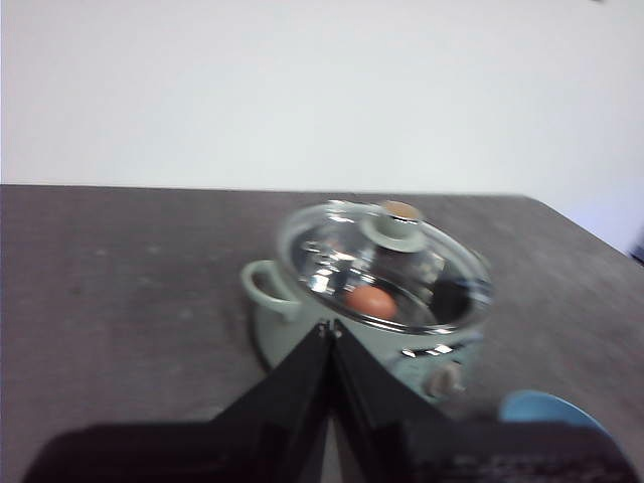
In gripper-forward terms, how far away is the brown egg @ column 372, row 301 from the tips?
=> approx. 34.2 centimetres
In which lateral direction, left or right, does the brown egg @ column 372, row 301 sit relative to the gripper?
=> right
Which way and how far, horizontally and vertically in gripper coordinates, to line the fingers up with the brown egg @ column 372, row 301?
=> 4.9 centimetres right; 17.0 centimetres down
